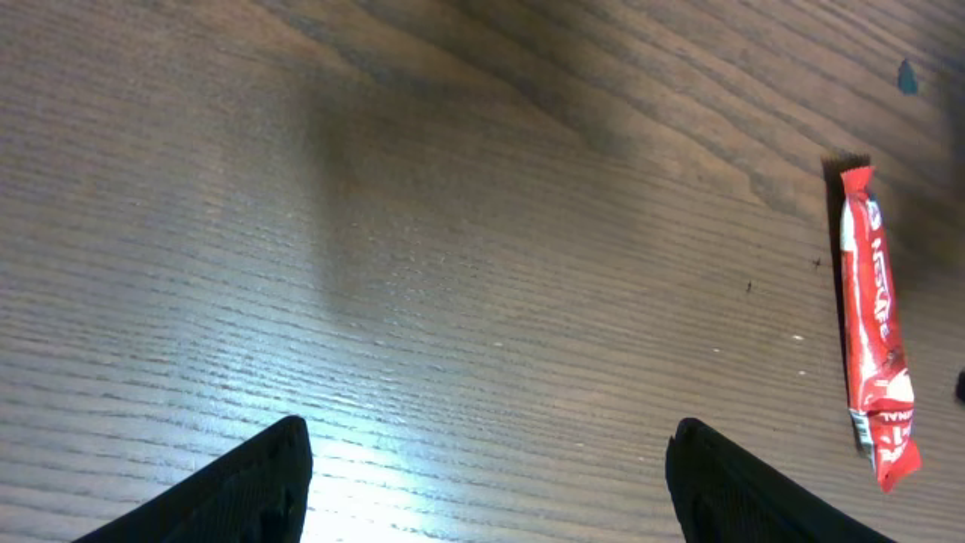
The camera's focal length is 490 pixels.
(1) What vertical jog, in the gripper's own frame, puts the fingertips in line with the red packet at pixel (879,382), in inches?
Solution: Shift 3.1in down.
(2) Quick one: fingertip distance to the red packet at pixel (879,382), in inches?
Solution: 9.4in away.
